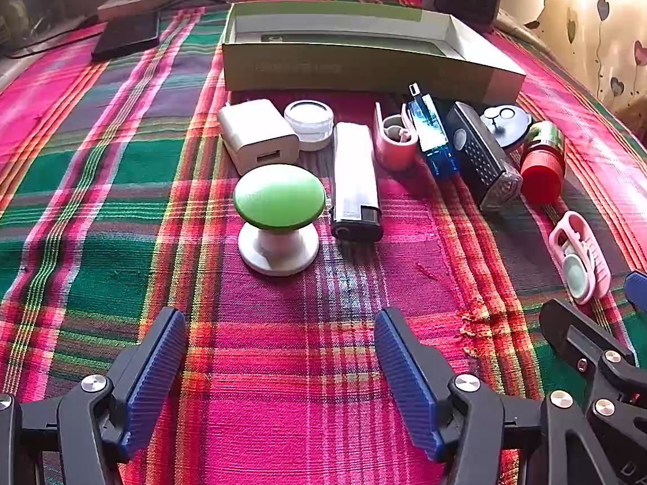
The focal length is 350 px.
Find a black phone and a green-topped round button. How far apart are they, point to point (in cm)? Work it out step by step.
Black phone: at (133, 33), depth ≈ 32.6 cm
Green-topped round button: at (274, 196), depth ≈ 12.4 cm
Difference in the image plane ≈ 26.3 cm
Depth difference = 32.6 − 12.4 = 20.2 cm
Straight-line distance = √(difference in the image plane² + depth difference²) = √(26.3² + 20.2²) = 33.2 cm
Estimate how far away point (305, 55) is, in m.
0.209
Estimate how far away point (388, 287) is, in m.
0.133
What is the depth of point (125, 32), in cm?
33.1
